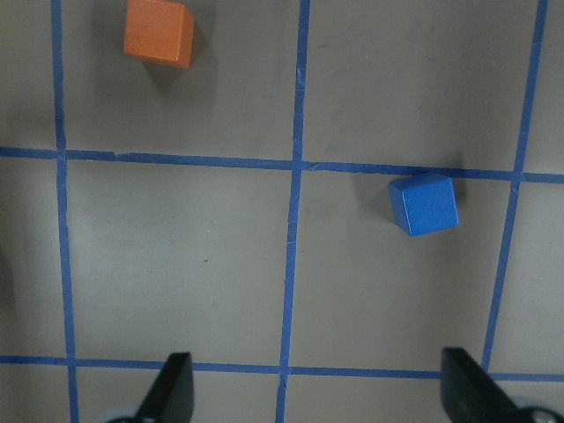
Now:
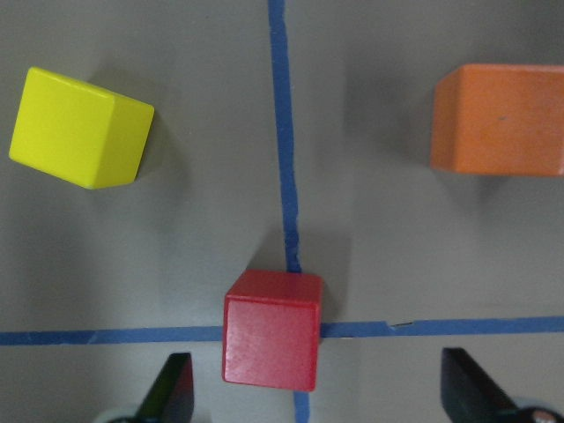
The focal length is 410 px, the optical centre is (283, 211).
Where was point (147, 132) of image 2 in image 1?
out of view
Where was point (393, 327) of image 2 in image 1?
[117, 155]
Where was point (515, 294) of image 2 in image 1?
[186, 141]
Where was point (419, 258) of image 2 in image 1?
[133, 114]
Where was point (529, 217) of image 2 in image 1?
[194, 96]
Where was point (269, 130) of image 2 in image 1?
[46, 25]
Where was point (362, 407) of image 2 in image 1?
[99, 204]
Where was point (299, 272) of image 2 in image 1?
[62, 116]
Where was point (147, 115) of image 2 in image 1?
out of view
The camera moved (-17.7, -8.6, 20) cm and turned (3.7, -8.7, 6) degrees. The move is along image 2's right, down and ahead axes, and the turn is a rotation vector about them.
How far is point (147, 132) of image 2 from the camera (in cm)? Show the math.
Match in image 1: out of view, so can't triangulate
Estimated depth ~ 24.6 cm
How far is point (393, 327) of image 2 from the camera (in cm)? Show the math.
Match in image 1: (117, 155)
Lens distortion: small
Corrected for the turn = (117, 155) rotated by (-3.7, 8.7, -6) degrees = (183, 197)
Parallax in x = 183 - 393 = -210 px
Pixels from centre = 183 - 283 = -100 px
Depth = (focal length * move right - pixels from centre * move ahead) / parallax = (410 * (-17.7) - (-100) * 20) / (-210) = (-7257 - (-2000)) / (-210) = -5257 / (-210) = 25.0 cm
